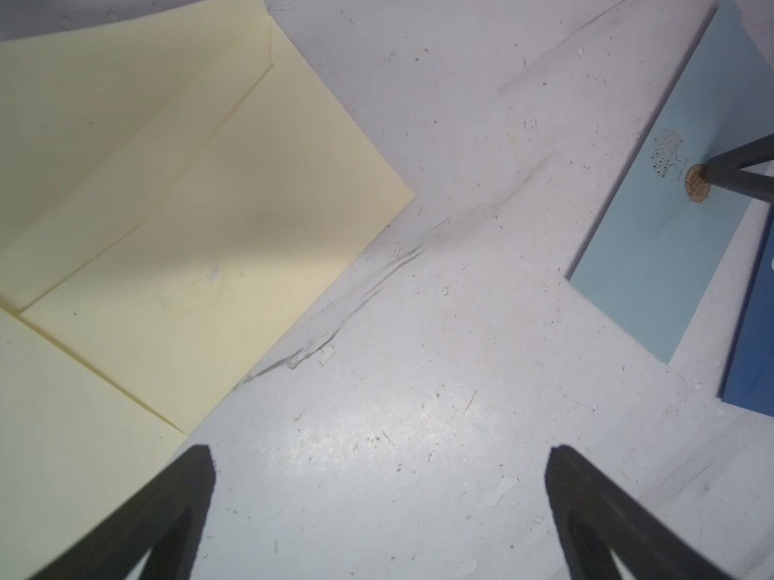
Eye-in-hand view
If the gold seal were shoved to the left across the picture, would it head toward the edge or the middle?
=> The middle
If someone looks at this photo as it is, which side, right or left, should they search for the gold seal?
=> Right
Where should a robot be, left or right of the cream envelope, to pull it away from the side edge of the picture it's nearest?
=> Right
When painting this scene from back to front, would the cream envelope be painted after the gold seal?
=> Yes
